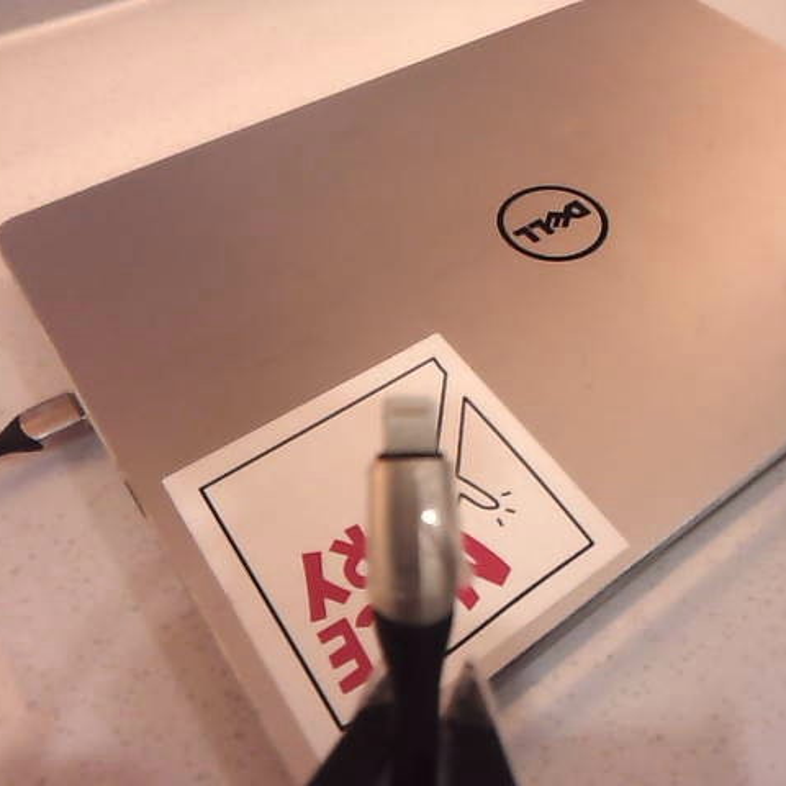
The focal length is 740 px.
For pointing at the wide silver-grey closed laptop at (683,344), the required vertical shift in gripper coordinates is down.
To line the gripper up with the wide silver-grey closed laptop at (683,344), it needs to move 6.6cm to the right.
